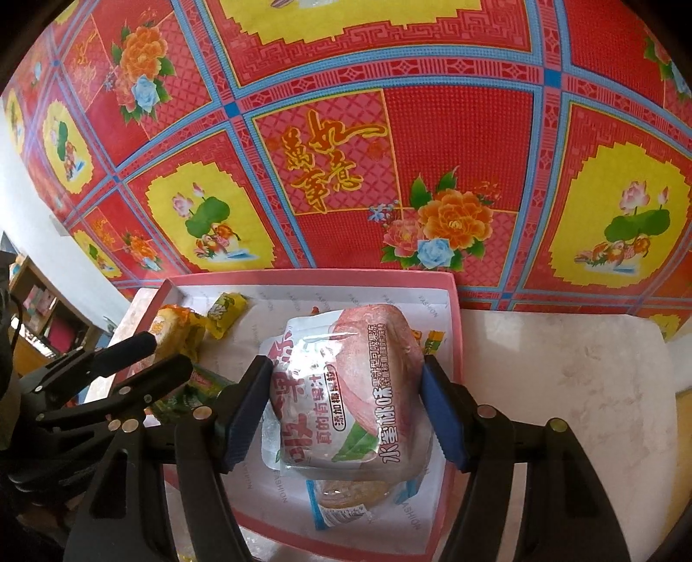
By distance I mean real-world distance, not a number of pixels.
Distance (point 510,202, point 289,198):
0.12 meters
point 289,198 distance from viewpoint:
0.15 meters
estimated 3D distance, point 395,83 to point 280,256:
0.14 meters
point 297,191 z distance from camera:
0.14 meters
